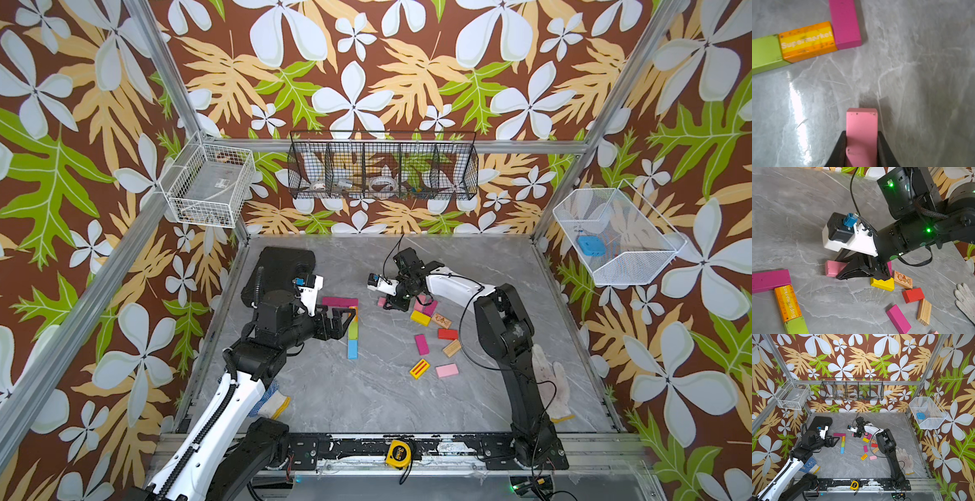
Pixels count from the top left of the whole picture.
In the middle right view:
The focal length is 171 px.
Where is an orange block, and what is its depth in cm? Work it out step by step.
Location: (787, 303)
Edge pixels: (781, 286), (793, 319)
Apparent span = sqrt((793 - 781)^2 + (319 - 286)^2) = 35 px
Real span: about 5.7 cm
Distance = focal length * real span / apparent span = 171 * 5.7 / 35 = 27.8 cm
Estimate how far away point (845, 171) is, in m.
0.622
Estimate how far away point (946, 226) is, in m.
0.236
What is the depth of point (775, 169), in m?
0.441
